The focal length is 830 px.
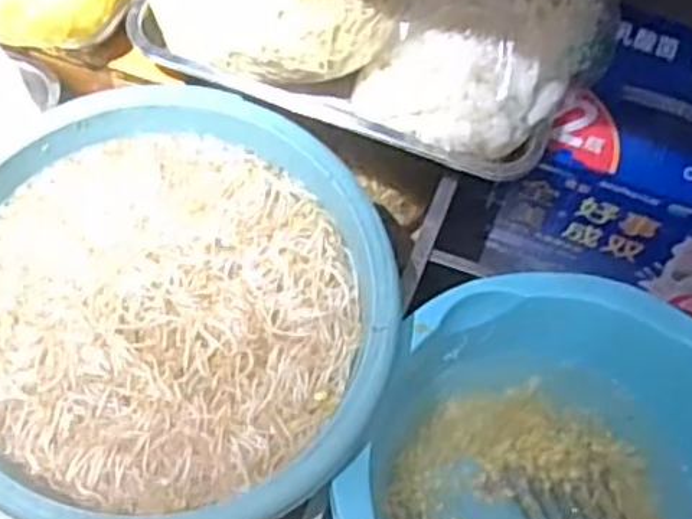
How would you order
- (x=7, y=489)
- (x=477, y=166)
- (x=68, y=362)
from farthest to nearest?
(x=477, y=166) > (x=68, y=362) > (x=7, y=489)

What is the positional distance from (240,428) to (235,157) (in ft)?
0.79

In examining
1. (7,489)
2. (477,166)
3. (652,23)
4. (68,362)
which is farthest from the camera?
(652,23)

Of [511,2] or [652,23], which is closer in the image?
[511,2]

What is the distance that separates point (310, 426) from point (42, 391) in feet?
0.70

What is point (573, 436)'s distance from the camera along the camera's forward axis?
79.5 centimetres

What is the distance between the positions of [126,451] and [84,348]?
9.3 centimetres

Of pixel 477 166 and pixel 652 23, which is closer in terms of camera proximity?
pixel 477 166

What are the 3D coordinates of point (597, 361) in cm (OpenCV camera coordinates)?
(23.6, 9.8, 78.1)

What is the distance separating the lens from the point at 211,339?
0.67m

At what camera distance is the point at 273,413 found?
2.128ft

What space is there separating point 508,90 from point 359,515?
0.37 metres

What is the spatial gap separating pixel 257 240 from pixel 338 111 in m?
0.15

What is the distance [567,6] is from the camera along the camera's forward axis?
2.439 feet

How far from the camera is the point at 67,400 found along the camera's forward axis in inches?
25.42

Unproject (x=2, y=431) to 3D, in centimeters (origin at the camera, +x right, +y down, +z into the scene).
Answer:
(-26.9, 13.5, 63.3)

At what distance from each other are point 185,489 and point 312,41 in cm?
39.0

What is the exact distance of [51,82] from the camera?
849 mm

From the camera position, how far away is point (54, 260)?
70.1 centimetres

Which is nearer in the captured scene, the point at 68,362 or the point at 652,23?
the point at 68,362

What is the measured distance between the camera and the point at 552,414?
794 millimetres

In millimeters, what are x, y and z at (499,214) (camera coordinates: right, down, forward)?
(171, -47, 952)

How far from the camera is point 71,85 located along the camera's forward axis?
85.6cm
